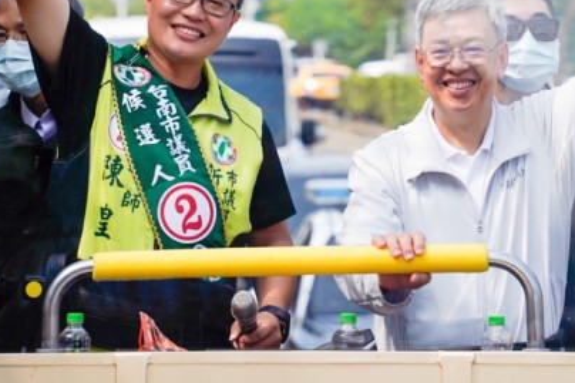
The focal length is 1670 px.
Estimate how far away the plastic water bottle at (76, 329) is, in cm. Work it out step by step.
Edge pixels: (75, 311), (75, 352)
Physical size ≈ 9.1 cm
Size in the image = 352 − 311 = 41 px
Depth = focal length × physical size / size in the image = 1670 × 9.1 / 41 = 370.7 cm
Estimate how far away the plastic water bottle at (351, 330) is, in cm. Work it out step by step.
Edge pixels: (331, 338), (371, 338)
Physical size ≈ 9.5 cm
Size in the image = 371 − 331 = 40 px
Depth = focal length × physical size / size in the image = 1670 × 9.5 / 40 = 396.6 cm
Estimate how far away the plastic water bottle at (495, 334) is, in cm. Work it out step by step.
Edge pixels: (497, 314), (497, 350)
Physical size ≈ 8.3 cm
Size in the image = 350 − 314 = 36 px
Depth = focal length × physical size / size in the image = 1670 × 8.3 / 36 = 385.0 cm
